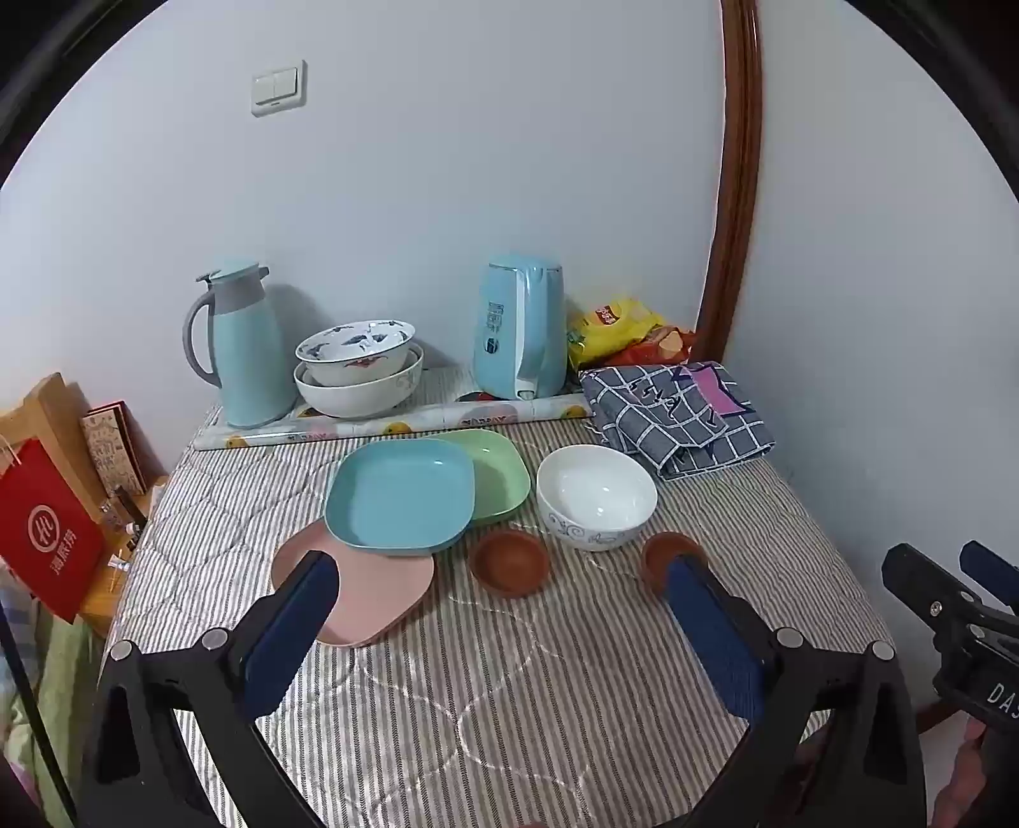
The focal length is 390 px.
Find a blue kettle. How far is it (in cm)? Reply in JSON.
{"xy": [521, 326], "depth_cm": 50.7}
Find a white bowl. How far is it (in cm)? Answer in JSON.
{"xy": [596, 495], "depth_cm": 41.9}
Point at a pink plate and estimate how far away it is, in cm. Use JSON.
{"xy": [380, 588], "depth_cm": 33.0}
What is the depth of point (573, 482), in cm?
42.2
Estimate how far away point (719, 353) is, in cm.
74.1
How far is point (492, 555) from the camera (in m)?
0.356
